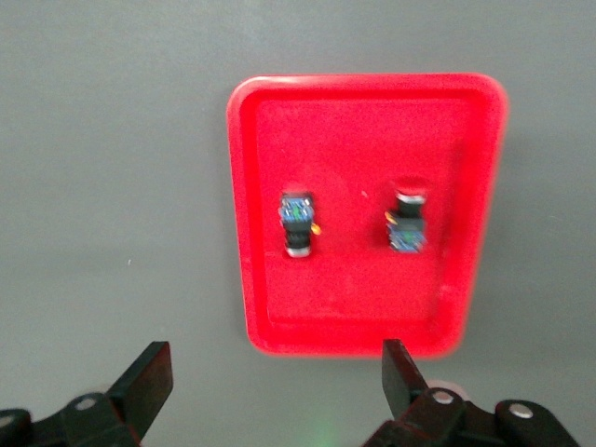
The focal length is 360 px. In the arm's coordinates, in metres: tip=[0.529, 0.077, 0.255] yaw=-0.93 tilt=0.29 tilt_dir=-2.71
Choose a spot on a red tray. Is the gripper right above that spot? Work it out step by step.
Red tray: at (348, 139)
Spot straight below the gripper: (304, 204)
Gap right in the image ≈ 0.046 m
Gap up in the image ≈ 0.065 m
Image right, in the arm's axes = (cos(yaw), sin(yaw)) = (cos(-0.93), sin(-0.93)) = (0.598, -0.802)
Image up, in the arm's axes = (-sin(yaw), cos(yaw)) = (0.802, 0.598)
Move = gap right × image right + gap up × image up = 0.046 × (0.598, -0.802) + 0.065 × (0.802, 0.598) = (0.080, 0.002) m
New position = tip + move = (0.529, 0.077) + (0.080, 0.002) = (0.609, 0.079) m
Length of the move = √(0.080² + 0.002²) = 0.080 m
Lined up (within 0.02 m)? 0.080 ≥ 0.02, so no
